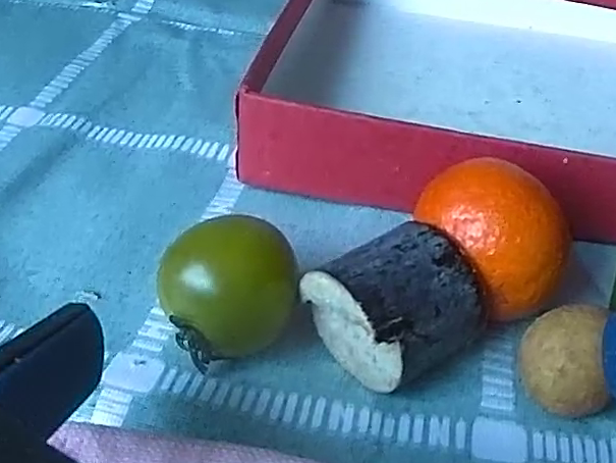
Operator: Which way, left or right, is the wrong direction to pan the camera to centre the tan round fruit @ [565, 360]?
Robot: Left
Operator: If we want the green tomato @ [229, 287] and the tan round fruit @ [565, 360] less likely to touch, which way should the tan round fruit @ [565, 360] be nudged sideways in the picture, right or left?
Robot: Right
Operator: Which has less clearance from the photo's top edge, the tan round fruit @ [565, 360] or the green tomato @ [229, 287]?
Robot: The green tomato
